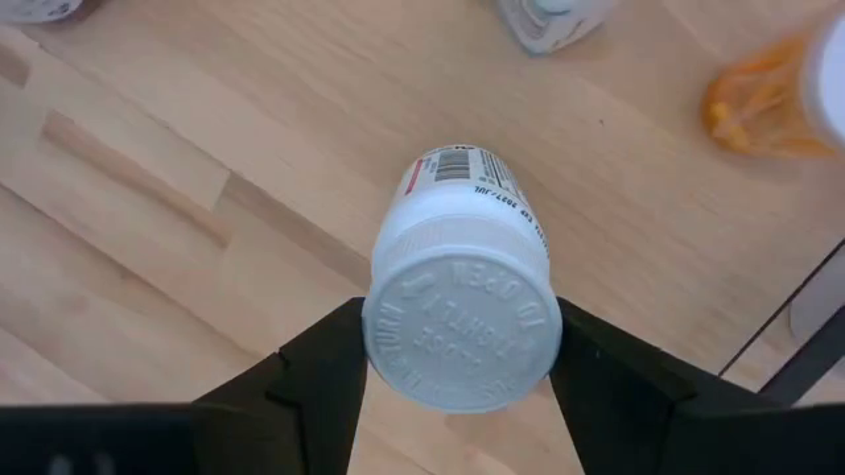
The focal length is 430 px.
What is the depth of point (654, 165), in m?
0.177
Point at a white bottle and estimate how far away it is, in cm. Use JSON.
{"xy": [460, 302], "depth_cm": 8.6}
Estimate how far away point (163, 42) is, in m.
0.206
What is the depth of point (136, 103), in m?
0.214
